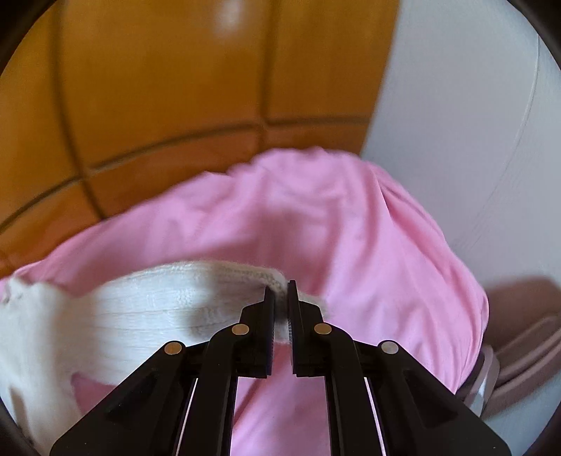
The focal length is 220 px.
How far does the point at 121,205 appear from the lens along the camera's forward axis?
0.367 meters

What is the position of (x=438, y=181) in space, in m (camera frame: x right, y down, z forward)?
(0.444, -0.147, 0.477)

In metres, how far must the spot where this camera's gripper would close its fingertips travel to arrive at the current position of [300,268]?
0.215

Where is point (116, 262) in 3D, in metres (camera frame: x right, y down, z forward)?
(-0.297, 0.053, 0.303)

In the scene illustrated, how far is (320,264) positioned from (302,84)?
0.377m

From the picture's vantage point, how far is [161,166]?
1.213 feet

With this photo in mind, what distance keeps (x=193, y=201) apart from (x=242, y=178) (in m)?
0.112

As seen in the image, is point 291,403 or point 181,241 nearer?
point 291,403

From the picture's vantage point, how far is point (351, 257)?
353mm

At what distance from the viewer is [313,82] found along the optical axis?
390 mm

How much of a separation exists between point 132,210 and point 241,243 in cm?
24.1

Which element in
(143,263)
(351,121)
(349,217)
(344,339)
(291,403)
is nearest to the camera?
(344,339)

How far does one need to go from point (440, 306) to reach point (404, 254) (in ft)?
0.442

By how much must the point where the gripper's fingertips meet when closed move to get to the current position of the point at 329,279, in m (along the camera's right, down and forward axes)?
(0.075, 0.036, 0.196)

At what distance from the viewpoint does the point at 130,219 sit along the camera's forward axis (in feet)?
1.123

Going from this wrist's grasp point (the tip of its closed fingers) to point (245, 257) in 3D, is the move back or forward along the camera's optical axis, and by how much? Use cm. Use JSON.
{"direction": "forward", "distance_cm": 21.7}

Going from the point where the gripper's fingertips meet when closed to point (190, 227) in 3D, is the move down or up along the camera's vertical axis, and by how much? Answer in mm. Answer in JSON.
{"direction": "up", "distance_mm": 47}

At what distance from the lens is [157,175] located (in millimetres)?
377

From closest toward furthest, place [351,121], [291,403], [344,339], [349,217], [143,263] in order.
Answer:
[344,339]
[291,403]
[143,263]
[349,217]
[351,121]

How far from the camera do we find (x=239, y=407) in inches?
8.15

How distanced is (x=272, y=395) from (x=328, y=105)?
1.940 feet

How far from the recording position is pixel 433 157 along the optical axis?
0.460 metres

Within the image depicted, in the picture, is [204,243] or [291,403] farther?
[204,243]

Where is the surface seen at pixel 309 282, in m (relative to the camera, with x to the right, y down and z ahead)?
(0.044, 0.076, 0.328)

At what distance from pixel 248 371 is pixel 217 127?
0.422m

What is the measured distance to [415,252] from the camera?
38.6 cm
